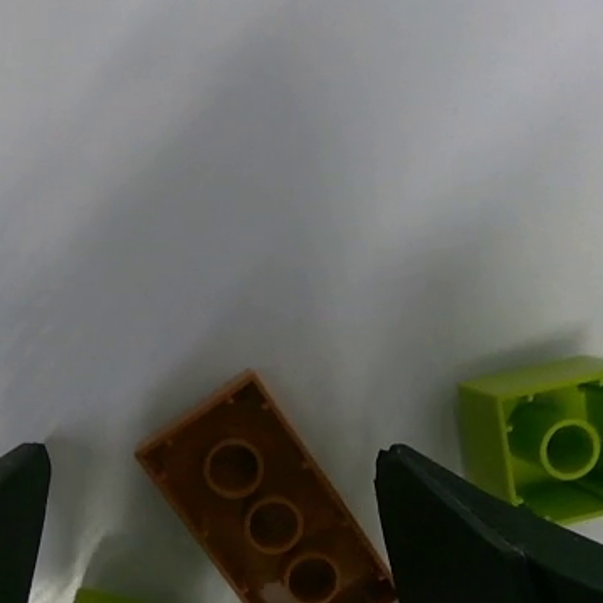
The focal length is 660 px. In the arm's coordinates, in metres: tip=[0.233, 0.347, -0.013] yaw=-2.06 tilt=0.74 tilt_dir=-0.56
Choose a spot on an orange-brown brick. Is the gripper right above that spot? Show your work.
Orange-brown brick: pixel (269, 521)
Going straight down, the gripper lands at: (209, 465)
Error right in the image ≈ 0.014 m
Error up in the image ≈ -0.014 m
Image right, in the arm's axes = (cos(yaw), sin(yaw)) = (cos(-2.06), sin(-2.06)) = (-0.470, -0.883)
Image up, in the arm's axes = (-sin(yaw), cos(yaw)) = (0.883, -0.470)
Move = error right × image right + error up × image up = 0.014 × (-0.470, -0.883) + (-0.014) × (0.883, -0.470) = (-0.019, -0.006) m
New position = tip + move = (0.233, 0.347) + (-0.019, -0.006) = (0.214, 0.341) m
Length of the move = √((-0.019)² + (-0.006)²) = 0.01992 m
Lined up (within 0.02 m)? 0.01992 < 0.02, so yes
